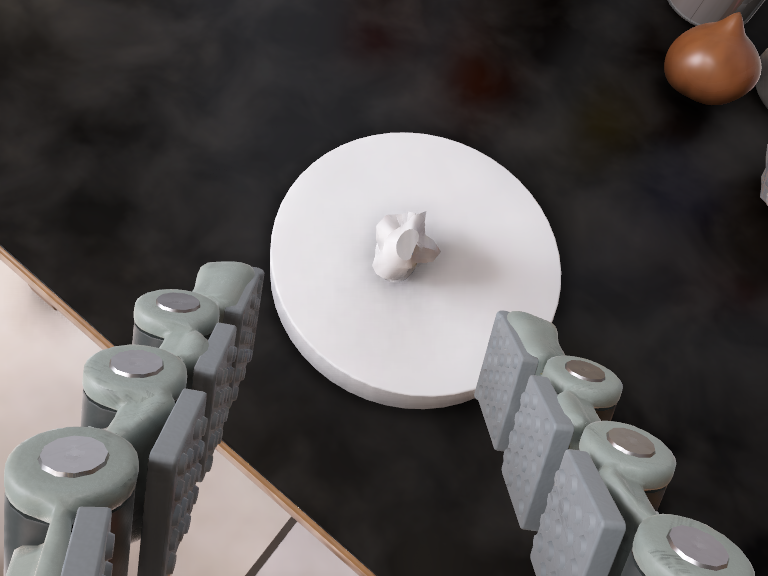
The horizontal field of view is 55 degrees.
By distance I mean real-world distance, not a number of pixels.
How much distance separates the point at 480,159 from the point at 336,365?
0.126 meters

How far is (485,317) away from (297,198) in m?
0.099

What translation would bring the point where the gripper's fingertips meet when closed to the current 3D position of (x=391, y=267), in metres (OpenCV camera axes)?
(0.005, -0.025, 0.128)

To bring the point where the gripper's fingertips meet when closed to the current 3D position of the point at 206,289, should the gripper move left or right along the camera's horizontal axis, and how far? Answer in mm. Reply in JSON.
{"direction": "left", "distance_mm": 33}

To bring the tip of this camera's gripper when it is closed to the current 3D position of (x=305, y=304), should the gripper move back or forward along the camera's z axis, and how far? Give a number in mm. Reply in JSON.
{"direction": "forward", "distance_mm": 158}

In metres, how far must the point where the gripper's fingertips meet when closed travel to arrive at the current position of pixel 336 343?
0.154

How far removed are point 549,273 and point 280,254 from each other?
0.120m

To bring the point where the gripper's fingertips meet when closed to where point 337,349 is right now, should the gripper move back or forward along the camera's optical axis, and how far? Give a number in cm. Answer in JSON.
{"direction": "forward", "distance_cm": 15.2}

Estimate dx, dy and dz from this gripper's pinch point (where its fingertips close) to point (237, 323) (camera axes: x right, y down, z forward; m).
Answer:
(-0.026, -0.010, -0.010)

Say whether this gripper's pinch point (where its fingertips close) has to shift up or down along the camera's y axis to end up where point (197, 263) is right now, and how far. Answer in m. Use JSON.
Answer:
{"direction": "up", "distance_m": 0.028}

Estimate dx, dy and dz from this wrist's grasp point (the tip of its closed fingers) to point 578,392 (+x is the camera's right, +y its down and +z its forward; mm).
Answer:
(37, 2, -15)

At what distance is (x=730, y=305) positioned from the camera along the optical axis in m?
0.360

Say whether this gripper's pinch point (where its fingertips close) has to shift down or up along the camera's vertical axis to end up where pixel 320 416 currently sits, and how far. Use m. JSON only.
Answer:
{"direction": "down", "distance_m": 0.037}

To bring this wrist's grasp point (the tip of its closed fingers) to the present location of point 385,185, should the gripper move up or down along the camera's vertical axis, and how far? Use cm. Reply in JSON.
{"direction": "up", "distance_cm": 6.4}

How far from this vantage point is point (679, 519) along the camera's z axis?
10.1cm

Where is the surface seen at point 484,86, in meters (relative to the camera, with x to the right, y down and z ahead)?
(0.054, -0.109, 0.396)

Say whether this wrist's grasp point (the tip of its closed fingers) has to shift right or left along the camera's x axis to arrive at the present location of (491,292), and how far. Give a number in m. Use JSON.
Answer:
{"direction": "right", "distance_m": 0.049}

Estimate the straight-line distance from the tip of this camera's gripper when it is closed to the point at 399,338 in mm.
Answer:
158

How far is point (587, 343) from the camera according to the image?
34.1cm

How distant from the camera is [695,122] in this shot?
407 mm
